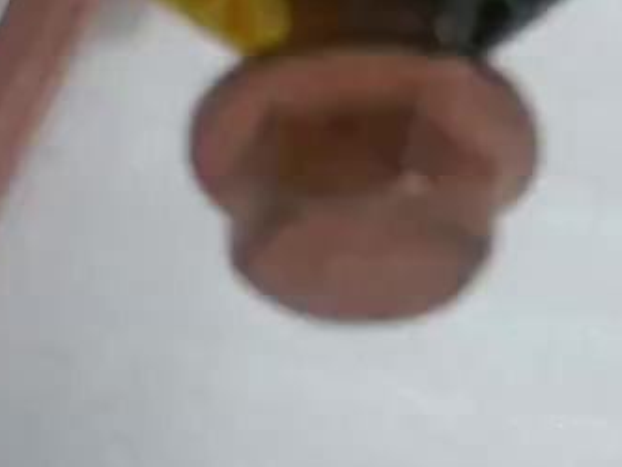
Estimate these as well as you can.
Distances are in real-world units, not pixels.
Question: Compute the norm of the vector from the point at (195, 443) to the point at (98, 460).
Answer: About 2.8 cm.

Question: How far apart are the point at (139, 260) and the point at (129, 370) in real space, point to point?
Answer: About 3.0 cm.

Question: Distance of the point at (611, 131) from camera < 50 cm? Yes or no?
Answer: Yes.

